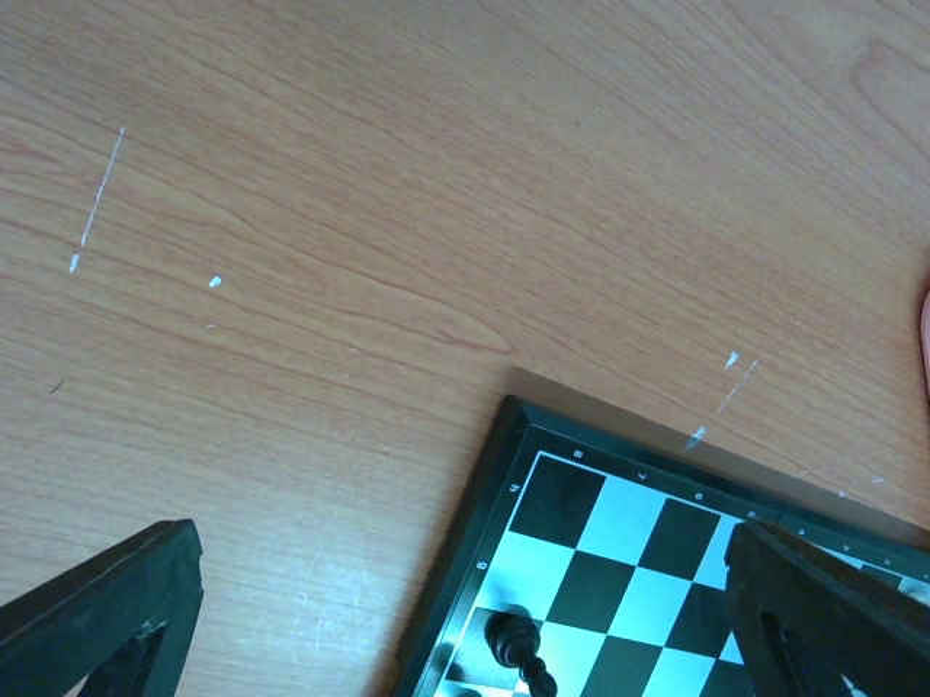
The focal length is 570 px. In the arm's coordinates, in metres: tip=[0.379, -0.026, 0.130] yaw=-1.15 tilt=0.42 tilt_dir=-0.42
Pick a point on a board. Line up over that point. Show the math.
Board: pixel (592, 533)
Going straight down, the gripper lands at: (361, 398)
Error right in the picture ≈ 0.087 m
Error up in the picture ≈ -0.058 m
Picture right, in the arm's axes = (cos(yaw), sin(yaw)) = (cos(-1.15), sin(-1.15)) = (0.408, -0.913)
Picture up, in the arm's axes = (-sin(yaw), cos(yaw)) = (0.913, 0.408)
Move = error right × picture right + error up × picture up = 0.087 × (0.408, -0.913) + (-0.058) × (0.913, 0.408) = (-0.017, -0.103) m
Target = tip + move = (0.379, -0.026) + (-0.017, -0.103) = (0.362, -0.129) m
Distance to move = √((-0.017)² + (-0.103)²) = 0.104 m
Lined up to begin with (within 0.02 m)? 0.104 ≥ 0.02, so no
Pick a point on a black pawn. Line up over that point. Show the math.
Black pawn: pixel (512, 632)
Going straight down, the gripper lands at: (361, 398)
Error right in the picture ≈ 0.051 m
Error up in the picture ≈ -0.090 m
Picture right, in the arm's axes = (cos(yaw), sin(yaw)) = (cos(-1.15), sin(-1.15)) = (0.408, -0.913)
Picture up, in the arm's axes = (-sin(yaw), cos(yaw)) = (0.913, 0.408)
Move = error right × picture right + error up × picture up = 0.051 × (0.408, -0.913) + (-0.090) × (0.913, 0.408) = (-0.061, -0.083) m
Target = tip + move = (0.379, -0.026) + (-0.061, -0.083) = (0.318, -0.109) m
Distance to move = √((-0.061)² + (-0.083)²) = 0.103 m
Lined up to begin with (within 0.02 m)? 0.103 ≥ 0.02, so no
